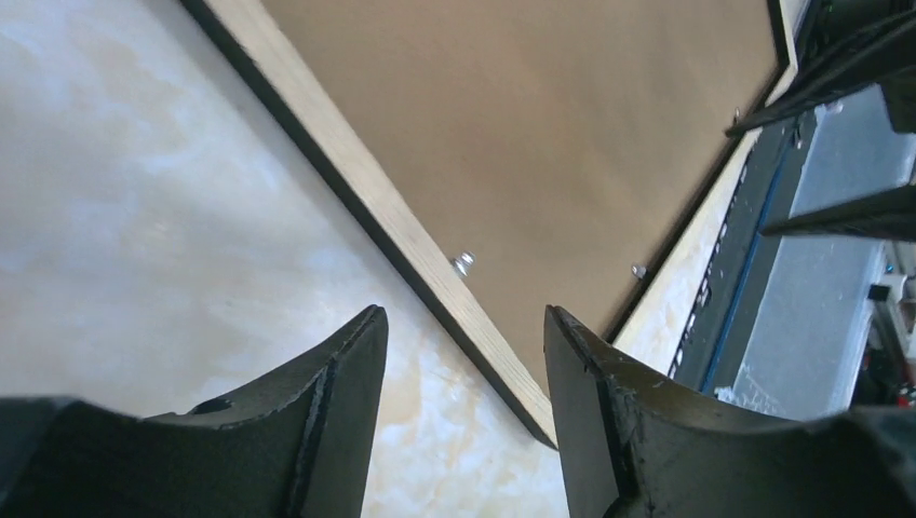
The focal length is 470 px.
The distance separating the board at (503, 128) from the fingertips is 0.14 meters.
